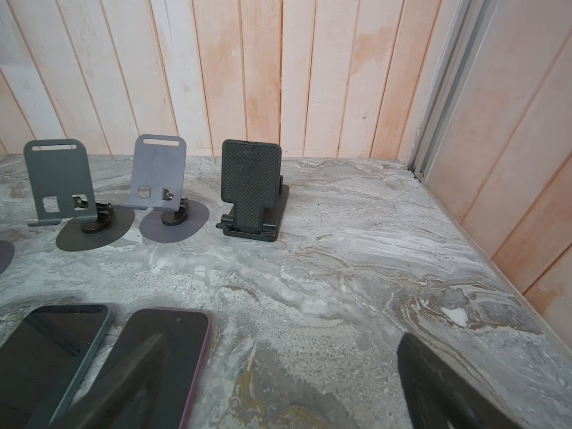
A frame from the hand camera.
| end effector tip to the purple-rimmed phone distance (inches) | 6 |
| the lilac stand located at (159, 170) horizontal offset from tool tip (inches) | left 6 |
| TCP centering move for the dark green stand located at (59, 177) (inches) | left 10, up 0 |
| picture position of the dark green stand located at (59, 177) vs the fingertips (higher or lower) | higher |
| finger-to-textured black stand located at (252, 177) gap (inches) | 8 |
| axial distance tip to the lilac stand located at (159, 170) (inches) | 8 |
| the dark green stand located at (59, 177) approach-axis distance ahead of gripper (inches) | 7 |
